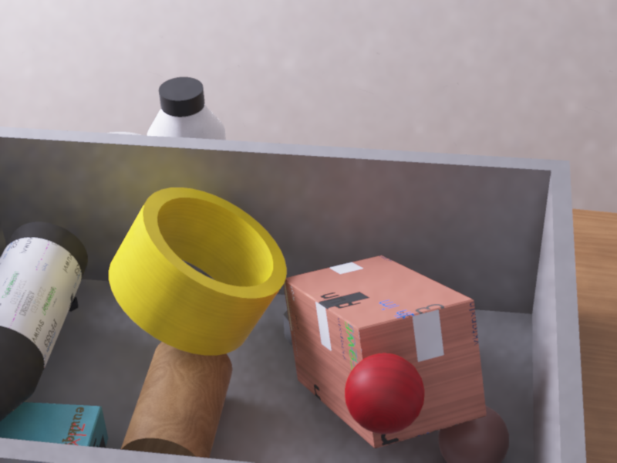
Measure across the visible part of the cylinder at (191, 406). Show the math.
Real size: about 4.8 cm
Edges: (140, 392), (220, 414)
Size in pixels = sqrt((220 - 140)^2 + (414 - 392)^2) = 83 px
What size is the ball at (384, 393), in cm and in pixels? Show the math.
Real size: about 3.9 cm
Edges: (384, 353), (384, 434)
Size in pixels = 434 - 353 = 81 px
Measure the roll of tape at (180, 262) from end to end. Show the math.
Real size: about 9.1 cm
Edges: (128, 233), (264, 311)
Size in pixels = sqrt((264 - 128)^2 + (311 - 233)^2) = 157 px
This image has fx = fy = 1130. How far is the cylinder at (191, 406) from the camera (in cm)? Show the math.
Distance = focal length * real size / size in pixels = 1130 * 4.8 / 83 = 65.3 cm
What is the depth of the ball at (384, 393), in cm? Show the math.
Distance = focal length * real size / size in pixels = 1130 * 3.9 / 81 = 54.4 cm
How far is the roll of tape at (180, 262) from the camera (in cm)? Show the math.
Distance = focal length * real size / size in pixels = 1130 * 9.1 / 157 = 65.5 cm
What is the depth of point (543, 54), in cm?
107.2
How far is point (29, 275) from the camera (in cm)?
66.7
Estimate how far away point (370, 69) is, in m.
1.12
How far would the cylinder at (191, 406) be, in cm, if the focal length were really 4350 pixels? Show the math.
Distance = focal length * real size / size in pixels = 4350 * 4.8 / 83 = 251.6 cm
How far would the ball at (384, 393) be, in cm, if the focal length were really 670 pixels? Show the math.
Distance = focal length * real size / size in pixels = 670 * 3.9 / 81 = 32.3 cm
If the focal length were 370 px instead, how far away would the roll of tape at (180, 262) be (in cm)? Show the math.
Distance = focal length * real size / size in pixels = 370 * 9.1 / 157 = 21.4 cm
